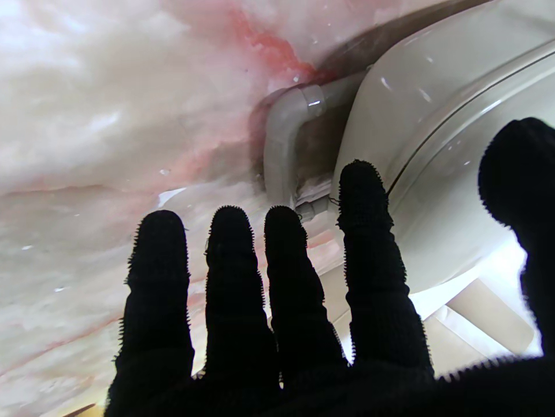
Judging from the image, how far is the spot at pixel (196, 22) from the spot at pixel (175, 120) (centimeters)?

4.3 centimeters

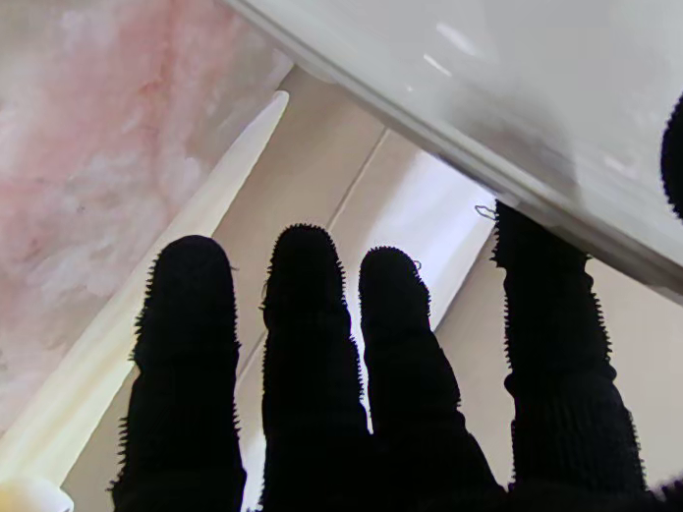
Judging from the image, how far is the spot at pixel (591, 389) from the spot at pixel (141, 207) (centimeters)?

27.6 centimeters

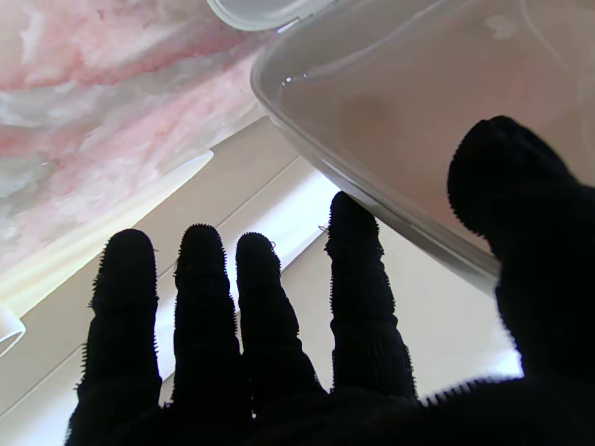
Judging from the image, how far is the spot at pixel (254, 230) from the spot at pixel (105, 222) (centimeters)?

15.7 centimeters

